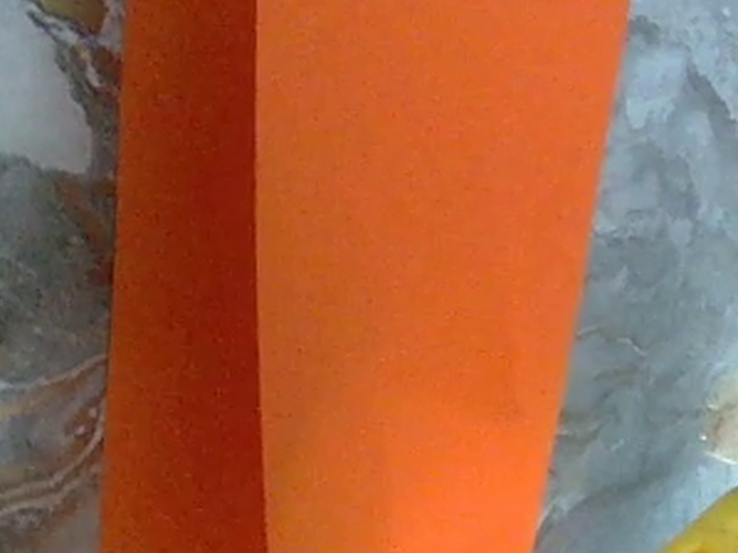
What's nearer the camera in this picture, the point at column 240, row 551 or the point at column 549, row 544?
The point at column 240, row 551.

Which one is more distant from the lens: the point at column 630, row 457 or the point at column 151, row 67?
The point at column 630, row 457.

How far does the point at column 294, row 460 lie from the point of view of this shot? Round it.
11 cm.

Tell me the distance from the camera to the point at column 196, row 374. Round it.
10 cm.

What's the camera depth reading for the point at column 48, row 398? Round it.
9 cm.

